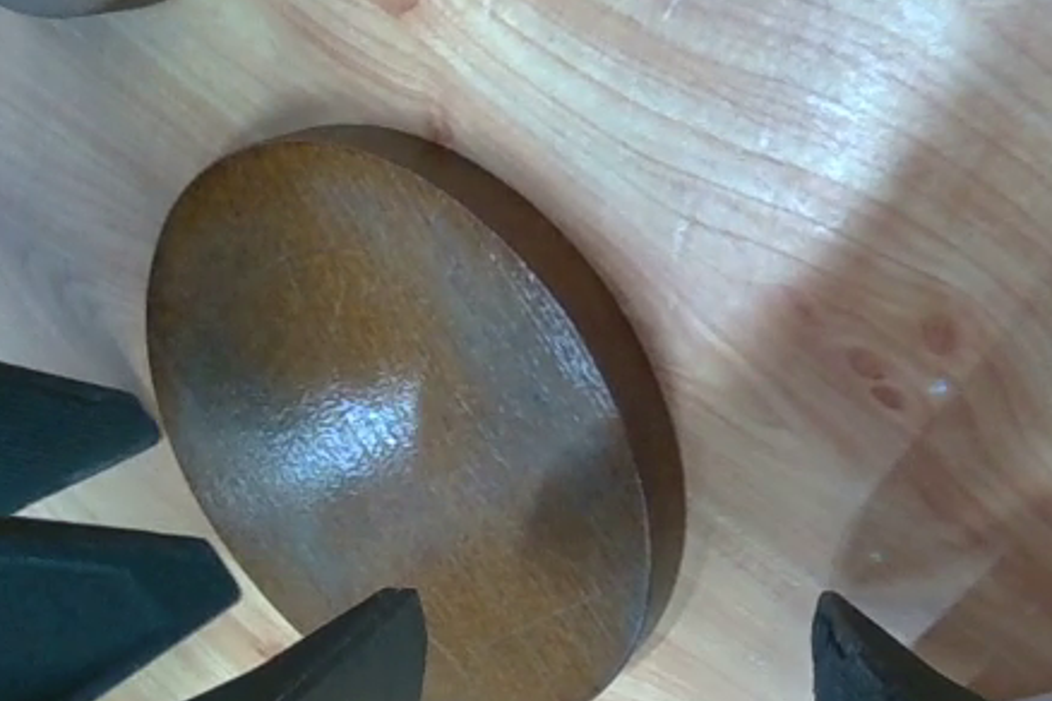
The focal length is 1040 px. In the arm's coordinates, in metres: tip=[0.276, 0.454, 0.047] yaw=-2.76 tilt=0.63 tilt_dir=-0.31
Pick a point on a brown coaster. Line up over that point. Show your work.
Brown coaster: pixel (421, 428)
Where the gripper would land: (639, 576)
Error right in the picture ≈ -0.039 m
Error up in the picture ≈ 0.017 m
Picture right, in the arm's axes = (cos(yaw), sin(yaw)) = (cos(-2.76), sin(-2.76)) = (-0.928, -0.372)
Picture up, in the arm's axes = (-sin(yaw), cos(yaw)) = (0.372, -0.928)
Move = error right × picture right + error up × picture up = -0.039 × (-0.928, -0.372) + 0.017 × (0.372, -0.928) = (0.043, -0.001) m
Goal = tip + move = (0.276, 0.454) + (0.043, -0.001) = (0.319, 0.453) m
Length of the move = √(0.043² + (-0.001)²) = 0.043 m
Lined up already (within 0.02 m)? 0.043 ≥ 0.02, so no
